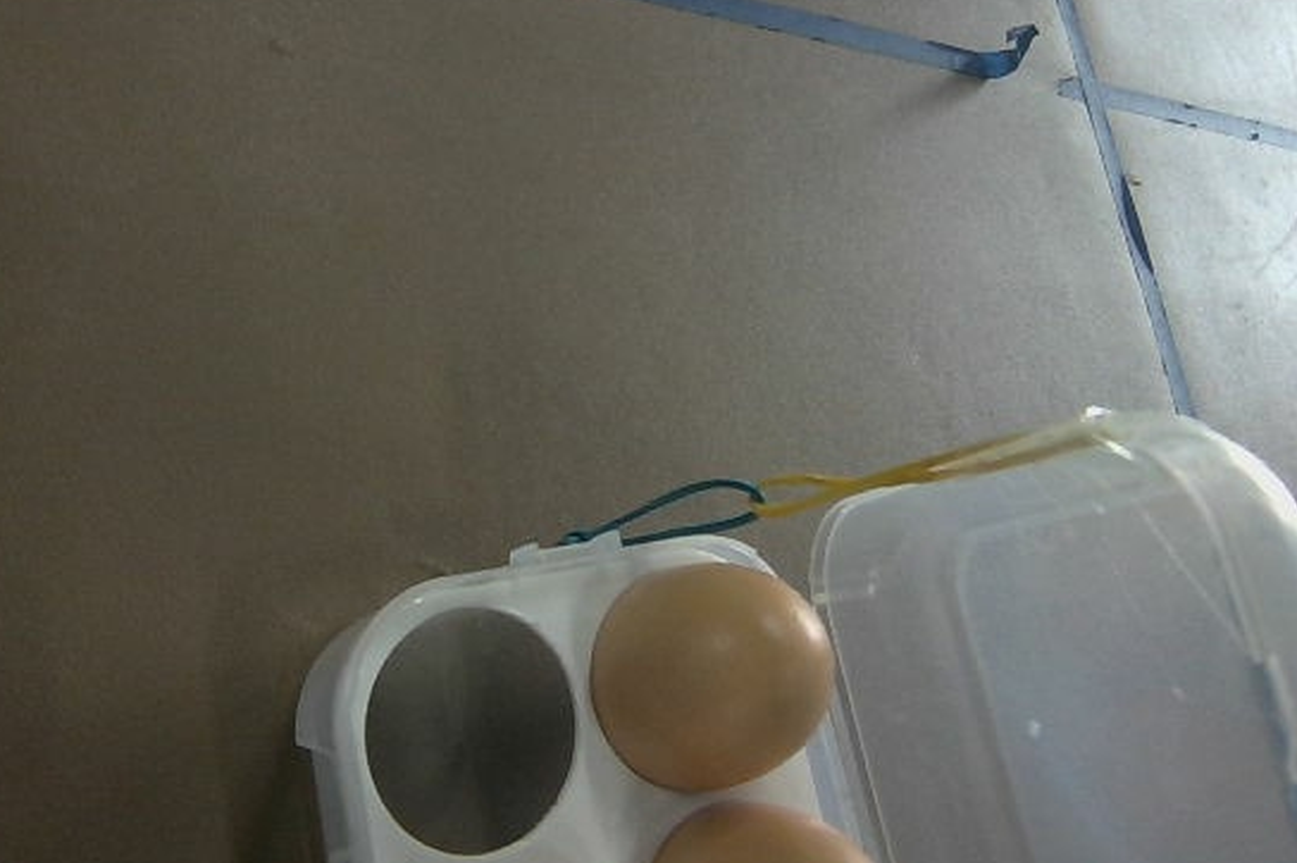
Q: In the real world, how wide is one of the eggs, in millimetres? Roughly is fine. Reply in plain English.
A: 46 millimeters
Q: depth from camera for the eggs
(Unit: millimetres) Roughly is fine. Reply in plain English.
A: Close to 205 millimeters.
